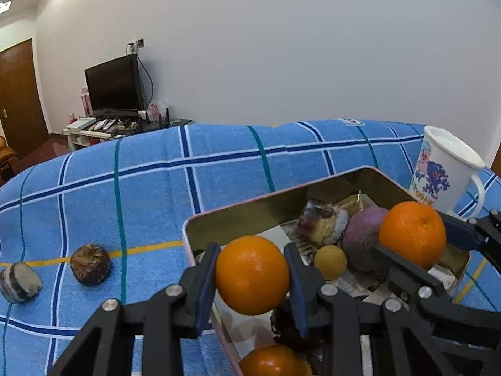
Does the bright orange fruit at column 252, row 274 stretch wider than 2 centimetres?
yes

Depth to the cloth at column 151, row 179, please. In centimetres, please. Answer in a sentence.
Looking through the camera, the cloth at column 151, row 179 is about 20.0 centimetres away.

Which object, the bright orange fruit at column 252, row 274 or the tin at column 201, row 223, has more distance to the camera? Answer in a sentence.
Ranking the bright orange fruit at column 252, row 274 and the tin at column 201, row 223 by depth, the farther comes out as the tin.

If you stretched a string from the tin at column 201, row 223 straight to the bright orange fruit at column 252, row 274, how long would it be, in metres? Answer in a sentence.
Measured point to point, the tin at column 201, row 223 and the bright orange fruit at column 252, row 274 are 0.074 metres apart.

